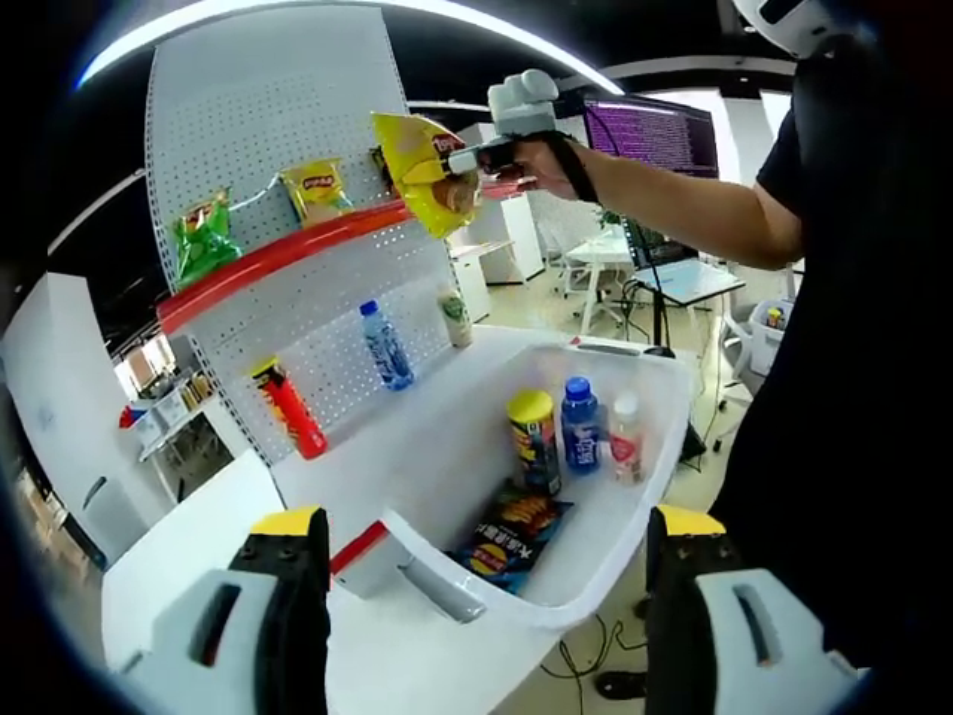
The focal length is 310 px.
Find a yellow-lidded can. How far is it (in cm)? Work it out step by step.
Pixel: (530, 405)
Opposite edges: (515, 445), (555, 441)
Apparent size = √((555 − 515)² + (445 − 441)²) = 40 px
True size ≈ 6.3 cm
Distance = focal length × true size ÷ apparent size = 310 × 6.3 ÷ 40 = 48.8 cm
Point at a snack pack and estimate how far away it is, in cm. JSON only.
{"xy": [517, 525], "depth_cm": 44.6}
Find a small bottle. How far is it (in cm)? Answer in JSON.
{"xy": [381, 338], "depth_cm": 64.9}
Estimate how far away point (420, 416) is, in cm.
59.4
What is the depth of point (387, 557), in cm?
42.8
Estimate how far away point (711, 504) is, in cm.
100.8
